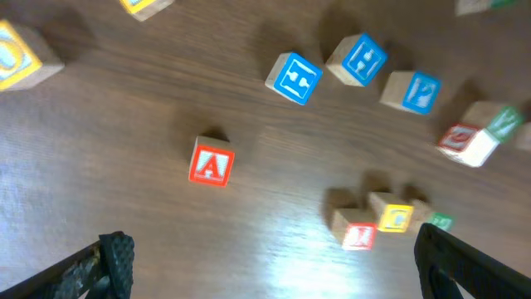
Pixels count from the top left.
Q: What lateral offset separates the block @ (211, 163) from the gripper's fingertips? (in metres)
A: left by 0.041
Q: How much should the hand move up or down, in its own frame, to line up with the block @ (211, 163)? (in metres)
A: down by 0.029
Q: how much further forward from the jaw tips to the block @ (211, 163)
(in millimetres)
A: 113
